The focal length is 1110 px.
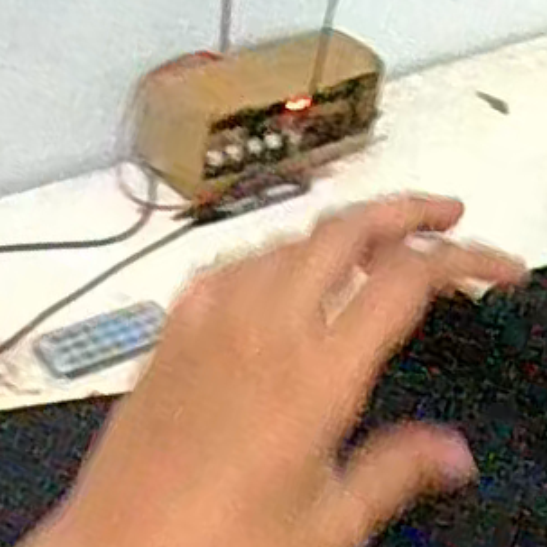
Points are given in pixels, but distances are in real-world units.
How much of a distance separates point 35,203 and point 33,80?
0.09 metres

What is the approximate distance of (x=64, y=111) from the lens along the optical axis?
80.6cm

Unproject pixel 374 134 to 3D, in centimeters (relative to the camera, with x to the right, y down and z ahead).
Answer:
(8.0, -10.9, 87.8)

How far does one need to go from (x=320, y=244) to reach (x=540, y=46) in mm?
865

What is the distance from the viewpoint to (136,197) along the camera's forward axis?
79.4cm

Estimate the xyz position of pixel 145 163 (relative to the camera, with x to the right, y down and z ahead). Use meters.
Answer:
(-0.094, -0.081, 0.826)

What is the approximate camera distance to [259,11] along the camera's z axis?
86.6 centimetres

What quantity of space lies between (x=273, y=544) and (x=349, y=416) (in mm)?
40

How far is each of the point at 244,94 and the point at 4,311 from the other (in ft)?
0.79

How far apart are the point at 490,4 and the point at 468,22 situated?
0.100 feet

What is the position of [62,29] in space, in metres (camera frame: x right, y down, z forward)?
(-0.146, -0.168, 0.783)

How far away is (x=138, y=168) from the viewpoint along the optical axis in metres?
0.82

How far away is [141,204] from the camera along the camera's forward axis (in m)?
0.79

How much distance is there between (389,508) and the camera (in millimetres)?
318

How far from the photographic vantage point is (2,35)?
75.9 cm

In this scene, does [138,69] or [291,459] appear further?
[138,69]

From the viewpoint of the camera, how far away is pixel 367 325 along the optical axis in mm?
300

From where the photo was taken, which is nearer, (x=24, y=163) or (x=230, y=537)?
(x=230, y=537)

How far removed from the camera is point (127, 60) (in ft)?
2.67

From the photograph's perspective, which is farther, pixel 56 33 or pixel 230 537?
pixel 56 33

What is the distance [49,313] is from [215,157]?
0.18 m
